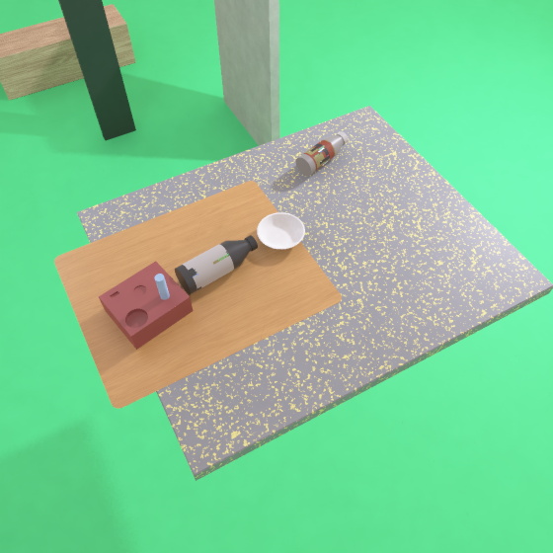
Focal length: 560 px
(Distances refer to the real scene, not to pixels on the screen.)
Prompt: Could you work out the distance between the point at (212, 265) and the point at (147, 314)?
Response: 15.3 centimeters

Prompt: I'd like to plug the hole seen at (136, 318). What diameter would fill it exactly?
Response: 4.1 centimeters

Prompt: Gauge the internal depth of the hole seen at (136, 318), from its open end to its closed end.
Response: 0.9 centimeters

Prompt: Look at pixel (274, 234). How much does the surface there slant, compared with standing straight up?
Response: 89 degrees

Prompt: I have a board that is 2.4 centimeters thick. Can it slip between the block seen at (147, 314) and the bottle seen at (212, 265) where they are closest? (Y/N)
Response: N

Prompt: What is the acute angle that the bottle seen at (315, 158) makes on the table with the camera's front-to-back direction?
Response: 45 degrees

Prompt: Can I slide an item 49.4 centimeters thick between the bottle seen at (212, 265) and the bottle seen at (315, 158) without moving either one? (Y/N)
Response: N

